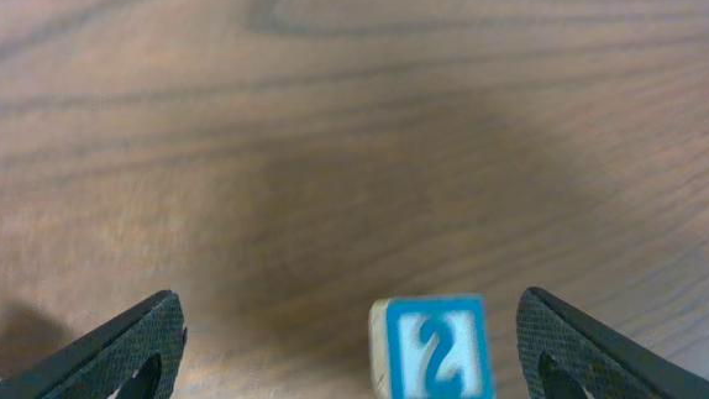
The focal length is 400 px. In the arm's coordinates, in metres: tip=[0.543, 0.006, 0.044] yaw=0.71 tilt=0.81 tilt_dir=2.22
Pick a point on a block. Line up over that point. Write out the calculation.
Block: pixel (429, 339)
Going straight down, the gripper lands at: (335, 325)
Gap right in the image ≈ 0.026 m
Gap up in the image ≈ -0.004 m
Image right, in the arm's axes = (cos(yaw), sin(yaw)) = (cos(0.71), sin(0.71)) = (0.758, 0.652)
Image up, in the arm's axes = (-sin(yaw), cos(yaw)) = (-0.652, 0.758)
Move = gap right · image right + gap up · image up = 0.026 · (0.758, 0.652) + (-0.004) · (-0.652, 0.758) = (0.022, 0.014) m
Target = tip + move = (0.543, 0.006) + (0.022, 0.014) = (0.565, 0.020) m
Length of the move = √(0.022² + 0.014²) = 0.026 m
Lined up to begin with (within 0.02 m)? 0.026 ≥ 0.02, so no
